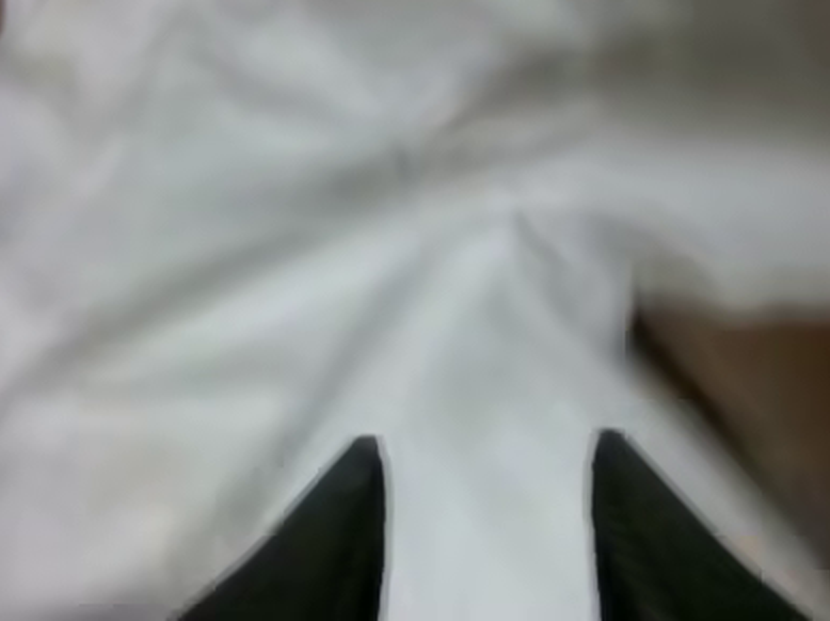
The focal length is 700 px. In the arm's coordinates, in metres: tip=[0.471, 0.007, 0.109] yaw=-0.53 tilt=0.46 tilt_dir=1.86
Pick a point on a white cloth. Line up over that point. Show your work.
White cloth: at (391, 101)
Spot straight below the gripper: (622, 307)
Gap right in the image: about -0.075 m
Gap up in the image: about 0.061 m
Image right, in the arm's axes = (cos(yaw), sin(yaw)) = (cos(-0.53), sin(-0.53)) = (0.863, -0.506)
Image up, in the arm's axes = (-sin(yaw), cos(yaw)) = (0.506, 0.863)
Move = gap right * image right + gap up * image up = -0.075 * (0.863, -0.506) + 0.061 * (0.506, 0.863) = (-0.034, 0.091) m
Target = tip + move = (0.471, 0.007) + (-0.034, 0.091) = (0.437, 0.098) m
Length of the move = sqrt((-0.034)^2 + 0.091^2) = 0.097 m
Lined up to begin with (within 0.02 m)? 0.097 >= 0.02, so no
